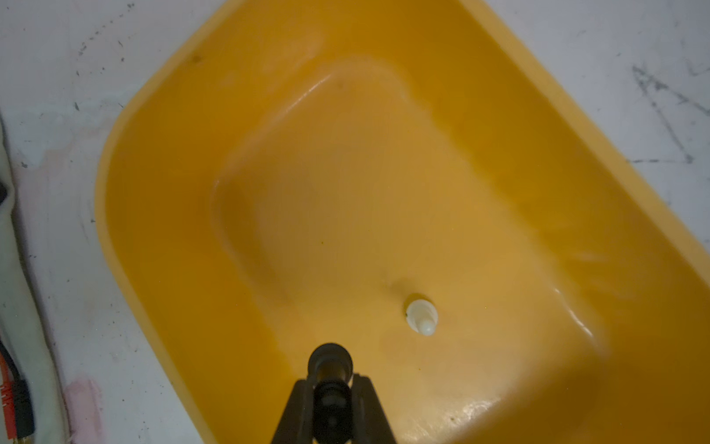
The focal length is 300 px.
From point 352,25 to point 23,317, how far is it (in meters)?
0.270

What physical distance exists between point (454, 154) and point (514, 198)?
3.5cm

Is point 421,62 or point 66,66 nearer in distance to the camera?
point 421,62

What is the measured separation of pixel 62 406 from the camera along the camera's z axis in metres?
0.178

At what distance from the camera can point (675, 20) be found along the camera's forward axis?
0.157 m

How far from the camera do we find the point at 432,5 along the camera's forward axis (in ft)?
0.367

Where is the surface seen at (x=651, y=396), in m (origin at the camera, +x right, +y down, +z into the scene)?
(0.123, 0.068, 0.132)

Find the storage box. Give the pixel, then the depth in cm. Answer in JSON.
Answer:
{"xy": [111, 209], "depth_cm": 11.4}

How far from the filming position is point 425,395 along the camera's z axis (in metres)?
0.156

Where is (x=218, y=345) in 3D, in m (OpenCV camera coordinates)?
(-0.063, 0.053, 0.130)

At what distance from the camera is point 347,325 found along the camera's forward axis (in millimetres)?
162

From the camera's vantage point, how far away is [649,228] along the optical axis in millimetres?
95

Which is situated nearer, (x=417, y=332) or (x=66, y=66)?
(x=417, y=332)

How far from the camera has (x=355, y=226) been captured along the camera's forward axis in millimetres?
163

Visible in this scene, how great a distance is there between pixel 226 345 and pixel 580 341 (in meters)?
0.169

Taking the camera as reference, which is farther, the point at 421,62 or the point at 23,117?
the point at 23,117

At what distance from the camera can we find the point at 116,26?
0.191 metres

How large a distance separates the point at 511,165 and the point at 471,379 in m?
0.100
